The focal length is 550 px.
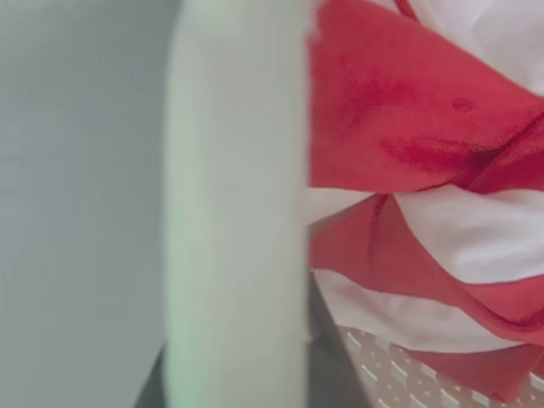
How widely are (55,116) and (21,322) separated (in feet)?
0.295

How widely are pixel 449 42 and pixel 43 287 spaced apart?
0.187m

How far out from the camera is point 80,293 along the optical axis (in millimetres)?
233

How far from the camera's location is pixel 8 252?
0.233 metres

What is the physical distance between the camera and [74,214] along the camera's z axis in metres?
0.233

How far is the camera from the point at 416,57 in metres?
0.183

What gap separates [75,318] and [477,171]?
174 mm

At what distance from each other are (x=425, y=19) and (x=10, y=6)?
0.151 metres

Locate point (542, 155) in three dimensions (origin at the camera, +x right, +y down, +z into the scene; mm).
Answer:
(91, -16, 186)

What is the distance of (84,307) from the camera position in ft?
0.765

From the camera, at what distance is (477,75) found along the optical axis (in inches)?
7.36

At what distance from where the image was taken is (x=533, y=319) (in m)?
0.194

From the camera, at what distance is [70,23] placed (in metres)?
0.209

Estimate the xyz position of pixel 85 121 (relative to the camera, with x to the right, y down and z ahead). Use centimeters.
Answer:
(-7.5, -3.3, 22.3)

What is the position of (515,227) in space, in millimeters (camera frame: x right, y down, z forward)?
(83, 8, 187)

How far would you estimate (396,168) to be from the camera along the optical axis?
0.672 ft

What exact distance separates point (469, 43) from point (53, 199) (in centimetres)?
17.5

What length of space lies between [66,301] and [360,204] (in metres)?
0.133
